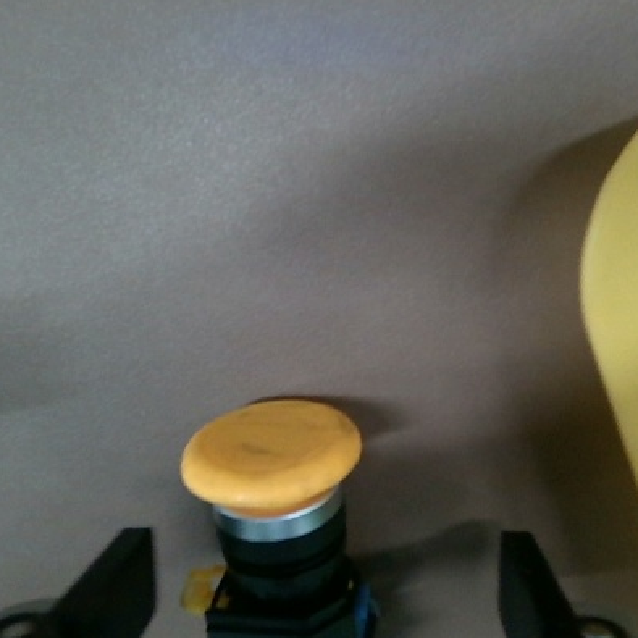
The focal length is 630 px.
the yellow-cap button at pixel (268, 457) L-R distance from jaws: Left 0.01 m.
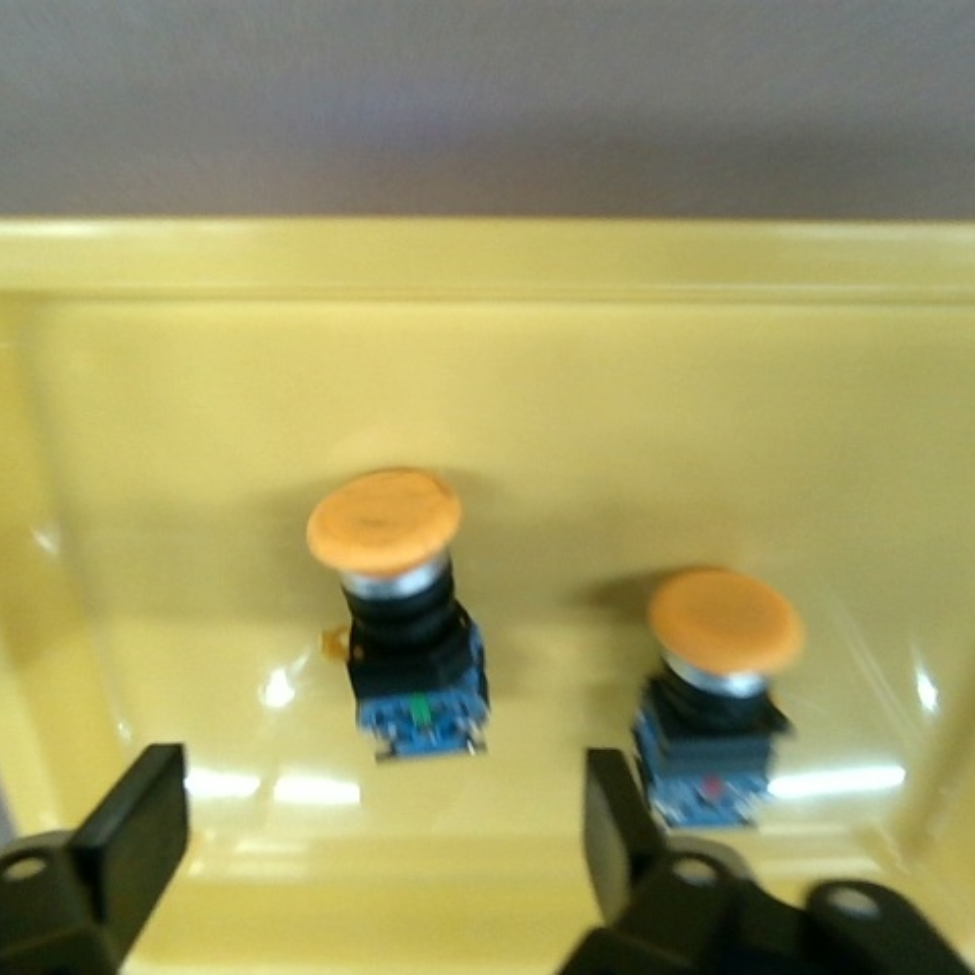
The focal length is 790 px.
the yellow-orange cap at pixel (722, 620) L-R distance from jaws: Right 0.09 m.
